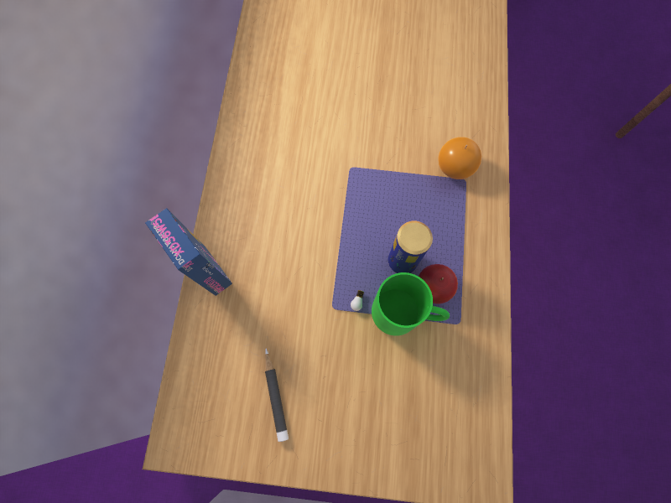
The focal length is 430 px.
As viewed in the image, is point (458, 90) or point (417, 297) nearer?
point (417, 297)

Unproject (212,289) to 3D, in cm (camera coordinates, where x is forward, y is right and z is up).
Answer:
(71.5, -20.6, -6.4)

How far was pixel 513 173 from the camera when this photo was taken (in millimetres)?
1532

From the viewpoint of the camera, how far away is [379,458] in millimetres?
672

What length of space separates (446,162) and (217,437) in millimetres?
604

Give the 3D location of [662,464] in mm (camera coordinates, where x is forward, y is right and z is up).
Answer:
(1253, 959, -627)

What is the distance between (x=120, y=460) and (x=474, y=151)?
1300 mm

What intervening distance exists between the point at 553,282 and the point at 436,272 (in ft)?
3.00

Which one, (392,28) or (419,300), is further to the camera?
(392,28)

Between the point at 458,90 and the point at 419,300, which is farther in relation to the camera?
the point at 458,90

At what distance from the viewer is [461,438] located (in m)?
0.68

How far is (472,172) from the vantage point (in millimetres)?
765

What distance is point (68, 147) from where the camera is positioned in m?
0.66

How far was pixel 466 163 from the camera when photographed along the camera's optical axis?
74.8cm

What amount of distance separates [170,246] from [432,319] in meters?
0.42

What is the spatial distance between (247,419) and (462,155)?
574mm

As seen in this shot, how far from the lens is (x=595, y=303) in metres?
1.39

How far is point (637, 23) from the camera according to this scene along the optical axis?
5.647 ft

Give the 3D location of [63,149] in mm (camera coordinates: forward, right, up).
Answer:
(651, -415, 156)

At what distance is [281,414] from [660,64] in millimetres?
1946

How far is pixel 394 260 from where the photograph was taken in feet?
2.31
